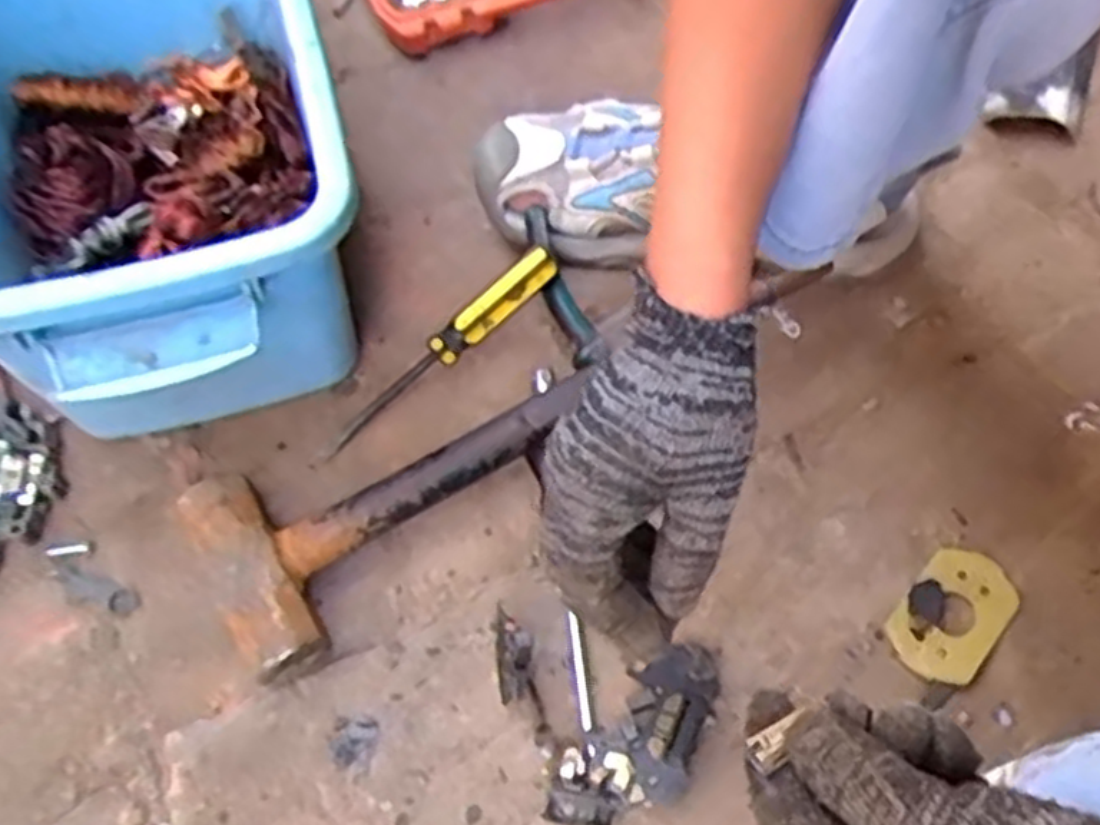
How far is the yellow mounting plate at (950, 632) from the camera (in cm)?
52.2
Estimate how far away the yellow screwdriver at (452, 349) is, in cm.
54.8
